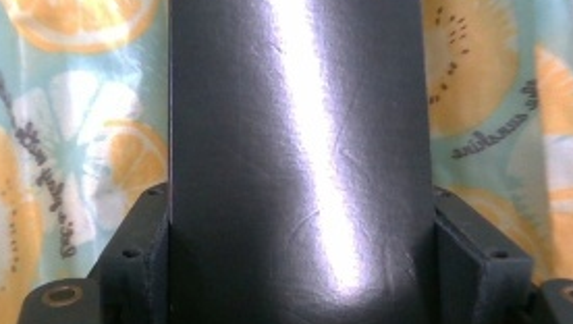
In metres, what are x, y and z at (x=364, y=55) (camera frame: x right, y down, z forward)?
(0.015, -0.021, 0.091)

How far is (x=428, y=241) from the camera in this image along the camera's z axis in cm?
8.5

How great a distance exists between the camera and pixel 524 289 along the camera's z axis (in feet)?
0.24

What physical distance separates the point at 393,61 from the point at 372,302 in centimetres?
4.7

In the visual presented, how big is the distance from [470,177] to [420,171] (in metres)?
0.05

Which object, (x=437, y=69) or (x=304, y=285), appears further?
(x=437, y=69)

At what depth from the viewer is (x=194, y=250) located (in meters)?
0.08

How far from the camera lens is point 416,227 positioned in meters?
0.09

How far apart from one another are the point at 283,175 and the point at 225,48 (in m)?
0.03

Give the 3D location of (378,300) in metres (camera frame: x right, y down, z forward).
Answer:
(0.017, 0.025, 0.082)

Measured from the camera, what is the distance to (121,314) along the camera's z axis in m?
0.07

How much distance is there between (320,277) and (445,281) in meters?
0.02

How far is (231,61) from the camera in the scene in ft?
0.29

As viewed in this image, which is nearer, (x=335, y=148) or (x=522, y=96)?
(x=335, y=148)

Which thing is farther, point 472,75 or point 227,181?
point 472,75

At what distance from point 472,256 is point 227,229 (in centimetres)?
4.2

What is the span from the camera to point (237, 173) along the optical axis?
0.08m

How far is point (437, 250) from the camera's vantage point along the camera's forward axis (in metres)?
0.09

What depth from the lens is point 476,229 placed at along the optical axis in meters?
0.08

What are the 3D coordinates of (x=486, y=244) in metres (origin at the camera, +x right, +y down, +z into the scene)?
(0.033, 0.014, 0.076)

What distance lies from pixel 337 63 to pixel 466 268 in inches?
1.74
